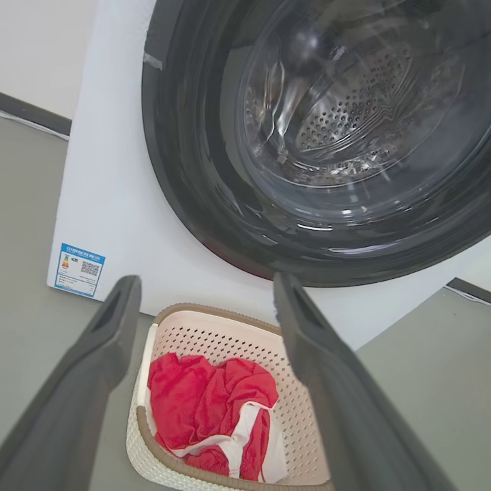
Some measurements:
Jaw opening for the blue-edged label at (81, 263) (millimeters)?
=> About 71 millimeters.
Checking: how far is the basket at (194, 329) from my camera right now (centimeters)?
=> About 51.8 centimeters.
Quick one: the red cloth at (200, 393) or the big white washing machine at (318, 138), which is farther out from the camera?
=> The red cloth.
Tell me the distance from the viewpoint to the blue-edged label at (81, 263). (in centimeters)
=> About 55.0 centimeters.
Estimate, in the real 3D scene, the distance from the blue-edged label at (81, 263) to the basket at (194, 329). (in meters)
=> About 0.216 meters.
